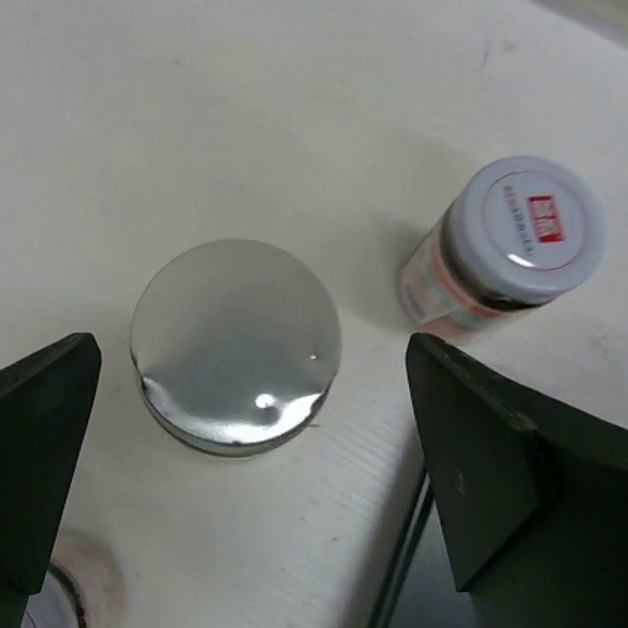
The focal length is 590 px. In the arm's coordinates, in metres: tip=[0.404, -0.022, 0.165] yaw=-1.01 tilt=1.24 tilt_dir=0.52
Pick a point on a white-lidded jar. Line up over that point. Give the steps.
White-lidded jar: pixel (522, 237)
Where the gripper would land: (227, 424)
Offset right in the image ≈ 0.113 m
Offset up in the image ≈ 0.061 m
Image right, in the arm's axes = (cos(yaw), sin(yaw)) = (cos(-1.01), sin(-1.01)) = (0.532, -0.847)
Image up, in the arm's axes = (-sin(yaw), cos(yaw)) = (0.847, 0.532)
Move = offset right × image right + offset up × image up = 0.113 × (0.532, -0.847) + 0.061 × (0.847, 0.532) = (0.112, -0.063) m
Goal = tip + move = (0.404, -0.022) + (0.112, -0.063) = (0.516, -0.085) m
Distance to move = √(0.112² + (-0.063)²) = 0.129 m
Lined up before moving (within 0.02 m)? 0.129 ≥ 0.02, so no
